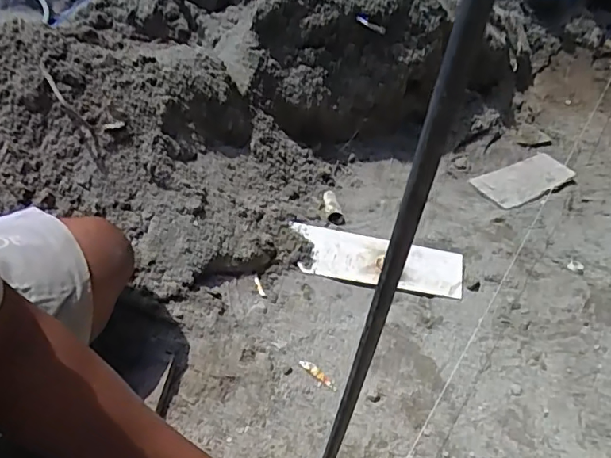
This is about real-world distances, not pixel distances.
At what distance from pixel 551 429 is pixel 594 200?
59.6cm

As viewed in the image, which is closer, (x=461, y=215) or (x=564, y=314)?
(x=564, y=314)

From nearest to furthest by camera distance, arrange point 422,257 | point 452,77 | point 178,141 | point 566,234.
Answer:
point 178,141
point 422,257
point 566,234
point 452,77

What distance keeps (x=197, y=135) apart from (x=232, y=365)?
15.49 inches

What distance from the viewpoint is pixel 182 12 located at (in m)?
1.22

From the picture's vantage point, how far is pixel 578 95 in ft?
4.61

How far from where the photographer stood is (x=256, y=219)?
0.88 m

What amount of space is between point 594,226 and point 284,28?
732 millimetres

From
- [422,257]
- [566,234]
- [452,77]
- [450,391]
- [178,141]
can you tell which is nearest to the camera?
[450,391]

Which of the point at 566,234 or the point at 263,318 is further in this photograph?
the point at 566,234

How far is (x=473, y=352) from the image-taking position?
0.79m

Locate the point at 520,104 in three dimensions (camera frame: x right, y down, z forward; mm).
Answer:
(538, -310, 1298)

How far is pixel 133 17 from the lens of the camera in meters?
1.26

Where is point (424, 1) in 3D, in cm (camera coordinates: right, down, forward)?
(23.6, -45.2, 103.4)

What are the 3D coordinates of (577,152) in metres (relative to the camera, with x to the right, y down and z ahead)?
(0.644, -0.181, 1.231)

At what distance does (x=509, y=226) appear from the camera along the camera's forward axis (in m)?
1.02

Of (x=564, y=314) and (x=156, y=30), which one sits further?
(x=156, y=30)

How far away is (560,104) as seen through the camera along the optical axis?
1.39 m

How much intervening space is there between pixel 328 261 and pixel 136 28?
801 mm

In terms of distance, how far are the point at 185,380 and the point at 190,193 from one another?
27.8cm

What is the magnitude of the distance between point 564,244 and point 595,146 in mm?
404

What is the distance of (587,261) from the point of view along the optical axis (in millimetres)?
977

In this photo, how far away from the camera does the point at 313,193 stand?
1.01 metres
